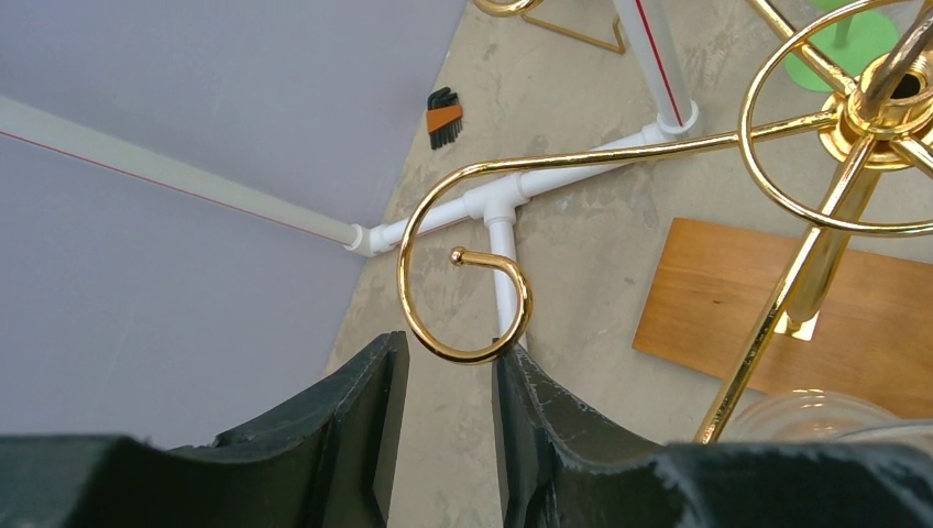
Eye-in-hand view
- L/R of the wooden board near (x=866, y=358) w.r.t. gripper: right
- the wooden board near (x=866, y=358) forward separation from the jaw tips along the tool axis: 3.4 inches
